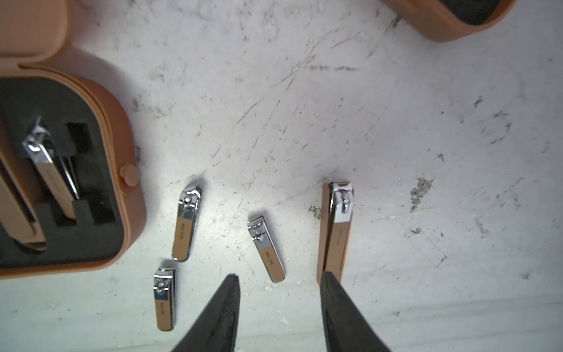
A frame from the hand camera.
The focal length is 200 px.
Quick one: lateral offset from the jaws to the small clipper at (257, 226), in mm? left: 16
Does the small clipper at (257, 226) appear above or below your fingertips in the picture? above
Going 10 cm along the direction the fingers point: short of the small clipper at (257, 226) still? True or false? false
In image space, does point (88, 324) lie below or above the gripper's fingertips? below
